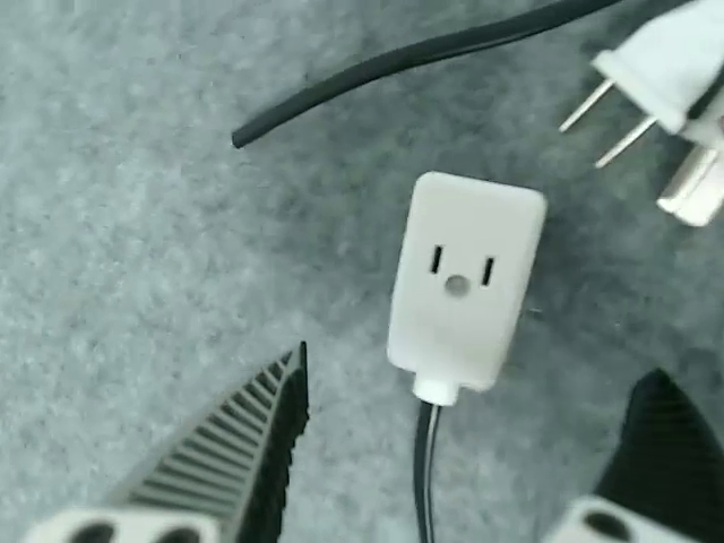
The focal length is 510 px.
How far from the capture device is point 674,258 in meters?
0.13

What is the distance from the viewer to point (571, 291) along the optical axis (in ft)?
0.44

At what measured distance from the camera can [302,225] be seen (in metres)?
0.15

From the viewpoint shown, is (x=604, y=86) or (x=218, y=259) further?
(x=218, y=259)

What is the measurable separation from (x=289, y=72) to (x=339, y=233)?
49 millimetres

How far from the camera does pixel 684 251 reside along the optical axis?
12.5 centimetres

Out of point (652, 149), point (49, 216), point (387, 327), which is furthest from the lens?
point (49, 216)

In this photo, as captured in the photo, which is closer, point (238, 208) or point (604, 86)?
point (604, 86)

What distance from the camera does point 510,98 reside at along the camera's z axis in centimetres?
13.3

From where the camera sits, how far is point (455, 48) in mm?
135

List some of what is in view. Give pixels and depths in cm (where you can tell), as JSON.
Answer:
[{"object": "white rectangular socket block", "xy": [464, 283]}, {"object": "white two-prong plug", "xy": [663, 68], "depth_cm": 12.0}]

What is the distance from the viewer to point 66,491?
0.20m

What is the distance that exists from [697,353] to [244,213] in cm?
13.0

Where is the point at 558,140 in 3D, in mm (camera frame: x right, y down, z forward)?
(51, -34, 130)

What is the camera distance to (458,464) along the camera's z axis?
14.8cm

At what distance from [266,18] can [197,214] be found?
0.06 metres

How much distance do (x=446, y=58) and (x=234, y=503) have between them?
117 millimetres

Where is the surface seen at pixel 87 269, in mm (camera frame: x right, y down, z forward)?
(-95, -1, 180)
